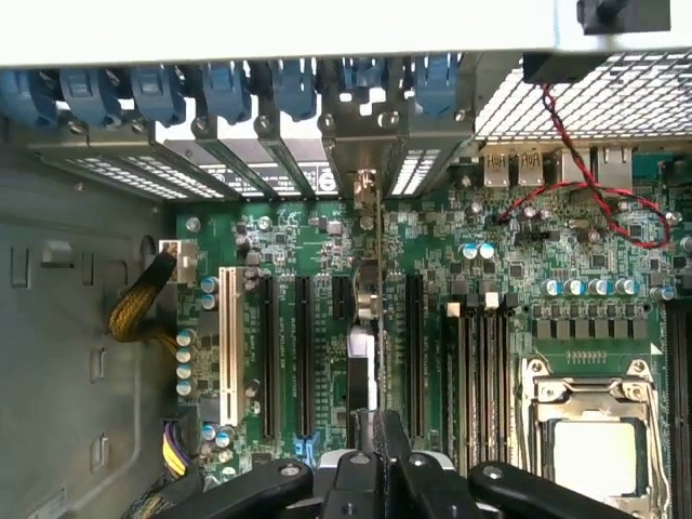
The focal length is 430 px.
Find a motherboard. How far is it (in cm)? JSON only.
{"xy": [520, 340], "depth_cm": 23.7}
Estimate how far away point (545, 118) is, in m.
0.175
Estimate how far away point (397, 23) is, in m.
0.090
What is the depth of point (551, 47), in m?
0.090
